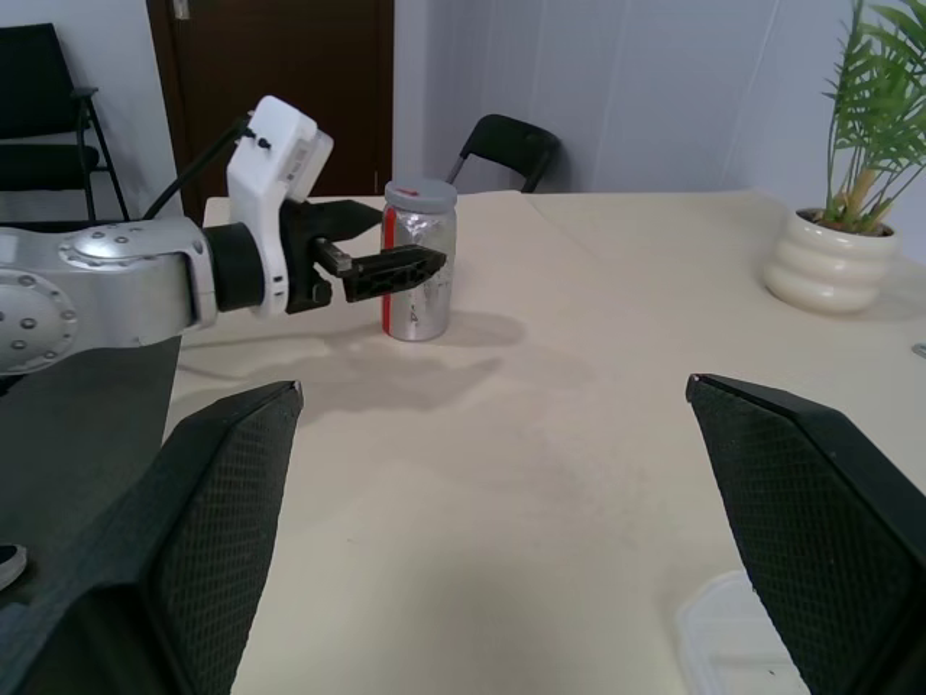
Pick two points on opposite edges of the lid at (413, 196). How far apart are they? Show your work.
True span ≈ 4.8 cm
Edge pixels: (385, 196), (456, 196)
Span in pixels = 456 − 385 = 71 px
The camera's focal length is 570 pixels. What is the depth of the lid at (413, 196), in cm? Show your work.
Depth = focal length × true span ÷ span in pixels = 570 × 4.8 ÷ 71 = 38.5 cm
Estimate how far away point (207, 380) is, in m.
0.378
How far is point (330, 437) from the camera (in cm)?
34.5
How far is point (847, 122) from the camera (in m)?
0.524
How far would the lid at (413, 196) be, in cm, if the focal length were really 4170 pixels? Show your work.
Depth = focal length × true span ÷ span in pixels = 4170 × 4.8 ÷ 71 = 281.9 cm
